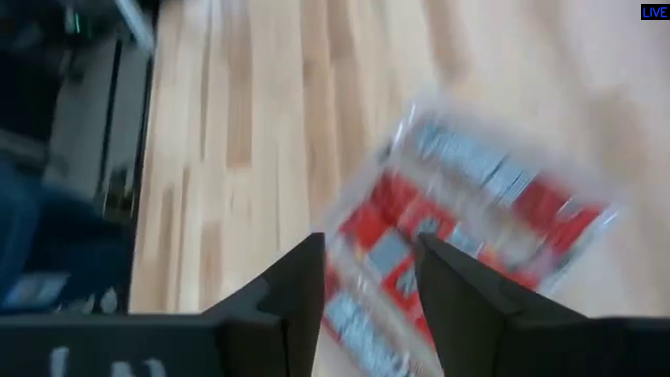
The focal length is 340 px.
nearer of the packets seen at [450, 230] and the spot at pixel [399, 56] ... the packets seen at [450, 230]
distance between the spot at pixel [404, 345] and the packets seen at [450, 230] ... 3.8 in
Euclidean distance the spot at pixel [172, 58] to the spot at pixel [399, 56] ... 17.1 in
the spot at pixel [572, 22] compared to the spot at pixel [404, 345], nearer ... the spot at pixel [404, 345]
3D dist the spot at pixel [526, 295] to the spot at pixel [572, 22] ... 14.5 in
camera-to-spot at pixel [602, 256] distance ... 10.8 in
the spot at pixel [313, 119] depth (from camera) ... 16.9 in
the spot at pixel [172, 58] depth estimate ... 24.0 in
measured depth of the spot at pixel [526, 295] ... 2.6 in
